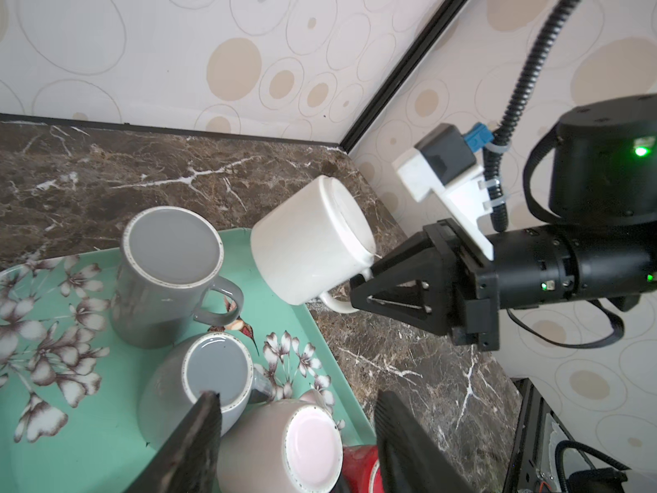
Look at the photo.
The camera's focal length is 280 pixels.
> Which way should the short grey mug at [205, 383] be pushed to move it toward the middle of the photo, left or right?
Right.
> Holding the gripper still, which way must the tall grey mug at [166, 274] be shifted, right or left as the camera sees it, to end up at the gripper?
Right.
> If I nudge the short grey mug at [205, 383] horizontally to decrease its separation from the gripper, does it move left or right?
Right.
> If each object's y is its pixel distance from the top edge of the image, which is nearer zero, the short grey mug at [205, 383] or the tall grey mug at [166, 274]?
The tall grey mug.
